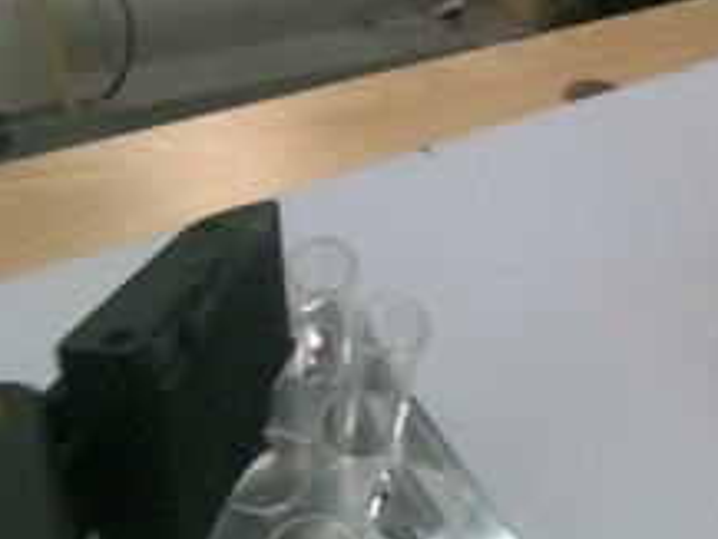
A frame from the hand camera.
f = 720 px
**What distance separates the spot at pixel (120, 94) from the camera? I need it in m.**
1.582 meters.

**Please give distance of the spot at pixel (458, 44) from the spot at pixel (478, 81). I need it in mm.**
1405 millimeters.

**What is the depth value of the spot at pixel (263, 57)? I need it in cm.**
170.0 centimeters.

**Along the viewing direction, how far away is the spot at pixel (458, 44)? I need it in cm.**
177.1 centimeters.

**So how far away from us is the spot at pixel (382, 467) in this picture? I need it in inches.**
6.4 inches.

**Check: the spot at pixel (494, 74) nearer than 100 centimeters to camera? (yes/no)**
Yes.

